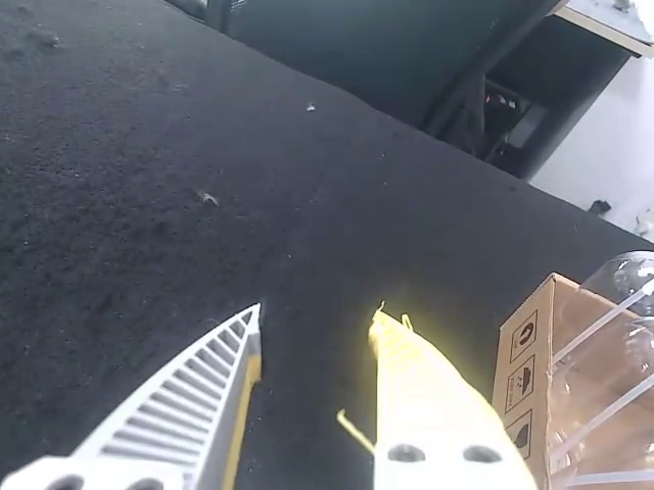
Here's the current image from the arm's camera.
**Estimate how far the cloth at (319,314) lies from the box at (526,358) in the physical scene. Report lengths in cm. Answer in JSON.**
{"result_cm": 10.6}

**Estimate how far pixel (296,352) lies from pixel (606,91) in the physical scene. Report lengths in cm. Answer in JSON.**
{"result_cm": 143.8}

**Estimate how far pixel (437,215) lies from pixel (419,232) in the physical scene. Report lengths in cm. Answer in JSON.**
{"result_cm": 2.9}

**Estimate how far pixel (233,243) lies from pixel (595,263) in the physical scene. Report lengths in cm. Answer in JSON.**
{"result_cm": 28.3}

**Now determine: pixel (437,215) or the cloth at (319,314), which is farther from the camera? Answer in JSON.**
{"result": "pixel (437,215)"}

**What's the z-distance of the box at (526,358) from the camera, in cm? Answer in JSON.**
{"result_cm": 23.2}

